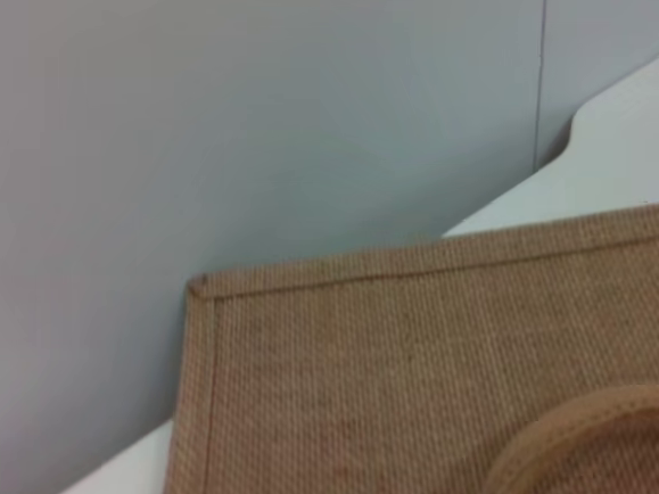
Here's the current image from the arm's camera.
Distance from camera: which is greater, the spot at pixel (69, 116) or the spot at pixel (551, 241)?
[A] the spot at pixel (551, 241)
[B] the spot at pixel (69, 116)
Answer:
[A] the spot at pixel (551, 241)
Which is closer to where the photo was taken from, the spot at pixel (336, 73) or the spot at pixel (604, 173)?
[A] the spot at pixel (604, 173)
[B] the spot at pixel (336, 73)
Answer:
[B] the spot at pixel (336, 73)
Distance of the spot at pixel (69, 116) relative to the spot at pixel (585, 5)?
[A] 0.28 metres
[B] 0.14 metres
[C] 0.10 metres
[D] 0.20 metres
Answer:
[A] 0.28 metres
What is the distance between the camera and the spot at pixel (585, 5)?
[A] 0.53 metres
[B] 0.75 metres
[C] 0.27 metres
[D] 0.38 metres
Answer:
[D] 0.38 metres
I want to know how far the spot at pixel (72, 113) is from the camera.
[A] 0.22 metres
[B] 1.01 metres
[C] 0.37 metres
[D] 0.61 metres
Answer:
[A] 0.22 metres
